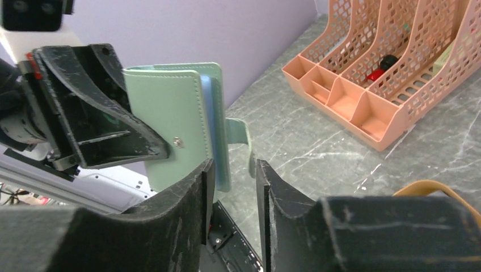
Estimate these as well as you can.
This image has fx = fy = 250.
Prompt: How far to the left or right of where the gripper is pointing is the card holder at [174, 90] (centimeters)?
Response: Just about 4.1cm to the left.

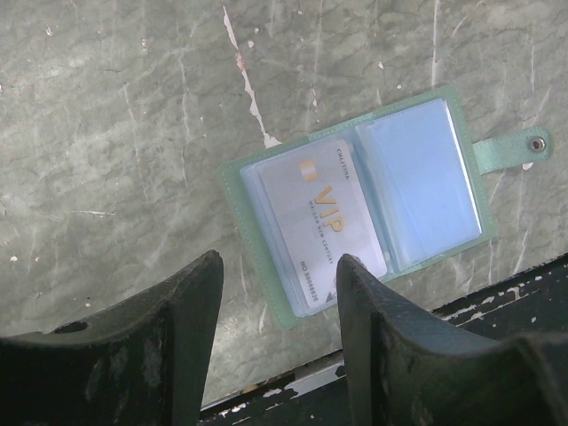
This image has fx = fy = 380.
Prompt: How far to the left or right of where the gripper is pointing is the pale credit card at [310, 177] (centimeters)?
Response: Just about 1.4cm to the right.

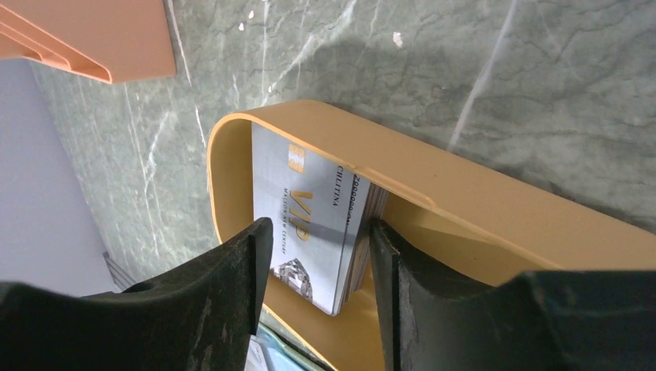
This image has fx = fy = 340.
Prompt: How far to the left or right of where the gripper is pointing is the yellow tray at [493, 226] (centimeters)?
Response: Just about 4.6cm to the right.

